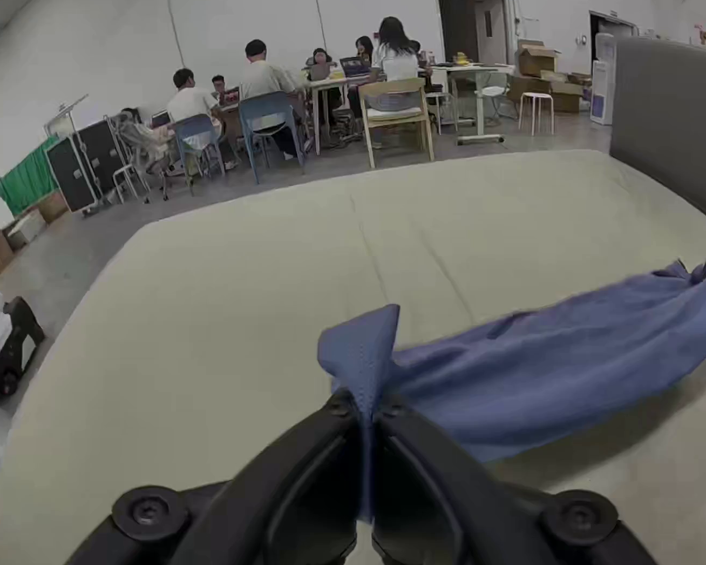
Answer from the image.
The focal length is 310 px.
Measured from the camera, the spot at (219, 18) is 143.0 in away.
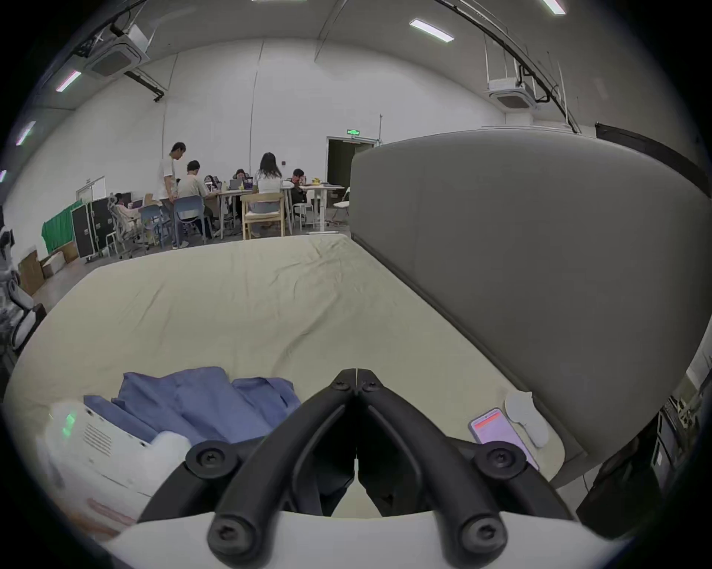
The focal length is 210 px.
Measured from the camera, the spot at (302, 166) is 200.0 in away.
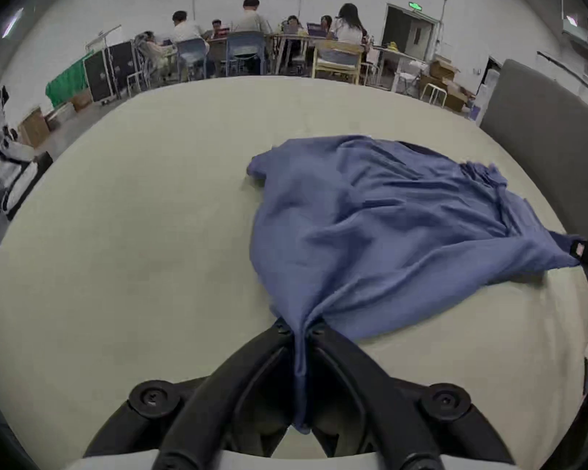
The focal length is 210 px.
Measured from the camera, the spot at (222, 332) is 7.0 in away.
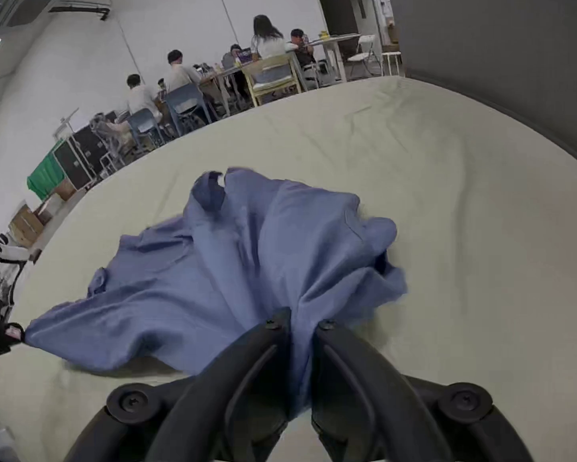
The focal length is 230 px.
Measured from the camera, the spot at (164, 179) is 24.7 in away.
